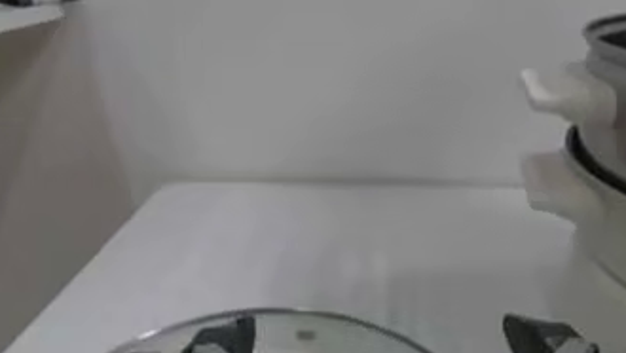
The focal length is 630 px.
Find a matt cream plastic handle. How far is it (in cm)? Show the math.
Position in the image: (560, 192)
Edges: (536, 209), (577, 176)
Size in pixels = √((577 - 536)² + (209 - 176)²) = 53 px
Physical size ≈ 3.1 cm
Distance from the camera = focal length · physical size / size in pixels = 630 · 3.1 / 53 = 36.8 cm
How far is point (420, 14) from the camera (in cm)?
66.4
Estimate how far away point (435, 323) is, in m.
0.476
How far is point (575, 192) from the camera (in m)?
0.357
